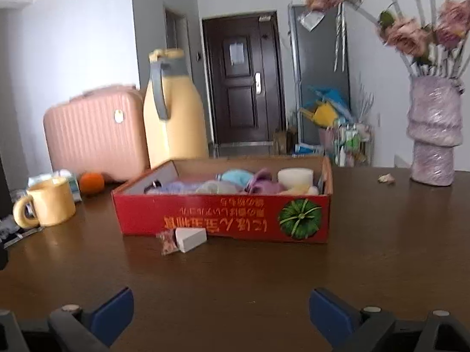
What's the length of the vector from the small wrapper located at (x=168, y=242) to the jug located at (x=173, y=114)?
32.1 cm

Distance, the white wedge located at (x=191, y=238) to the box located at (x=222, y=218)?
5.1 cm

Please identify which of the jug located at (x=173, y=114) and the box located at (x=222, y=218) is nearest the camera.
the box

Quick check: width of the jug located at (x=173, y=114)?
13.5 cm

